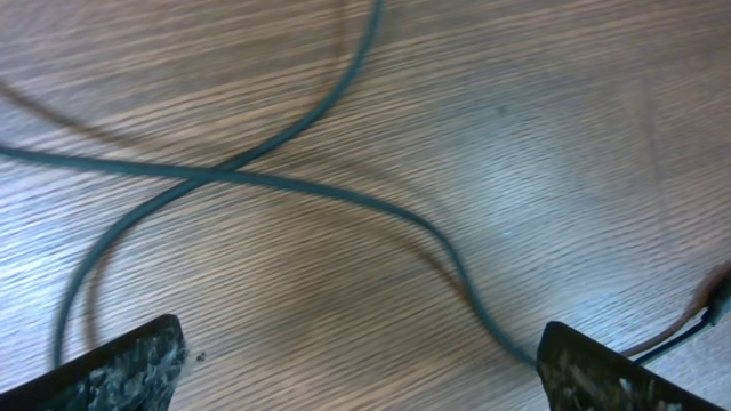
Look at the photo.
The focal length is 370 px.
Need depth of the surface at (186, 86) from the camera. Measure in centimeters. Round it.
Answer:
14 cm
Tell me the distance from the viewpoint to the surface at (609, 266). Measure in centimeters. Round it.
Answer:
19 cm
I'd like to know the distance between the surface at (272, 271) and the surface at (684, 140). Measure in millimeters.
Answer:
225 mm
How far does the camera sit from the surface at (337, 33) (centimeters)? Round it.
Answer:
15 cm
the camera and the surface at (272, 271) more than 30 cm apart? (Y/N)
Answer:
N
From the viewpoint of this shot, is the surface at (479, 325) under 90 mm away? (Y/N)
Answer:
N
